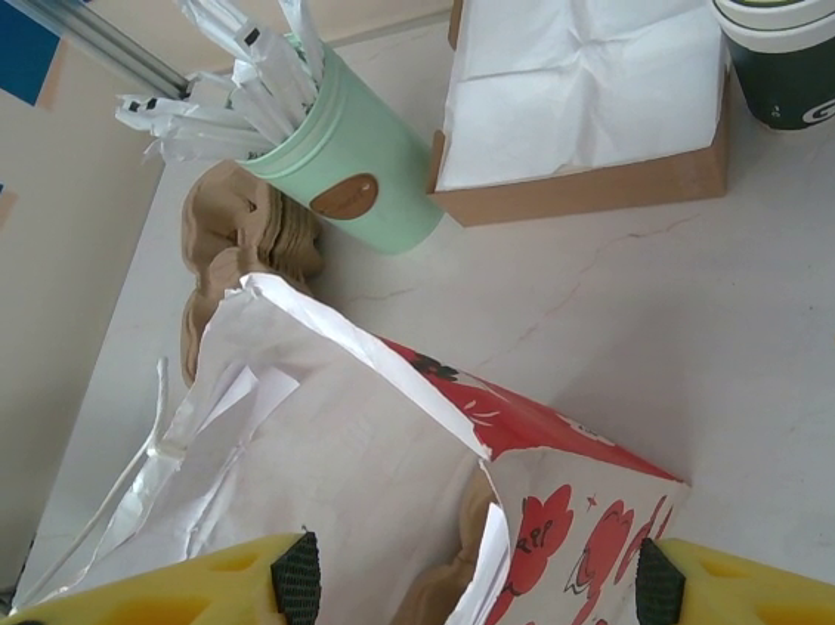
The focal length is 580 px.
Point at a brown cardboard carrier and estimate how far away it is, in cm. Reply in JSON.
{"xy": [687, 176], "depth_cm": 36.7}
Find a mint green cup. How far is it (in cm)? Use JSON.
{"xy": [352, 163], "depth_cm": 41.6}
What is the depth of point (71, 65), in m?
0.747
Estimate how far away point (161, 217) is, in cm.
74.3
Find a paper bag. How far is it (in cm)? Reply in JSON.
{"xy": [277, 451], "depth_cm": 25.5}
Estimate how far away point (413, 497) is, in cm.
34.4
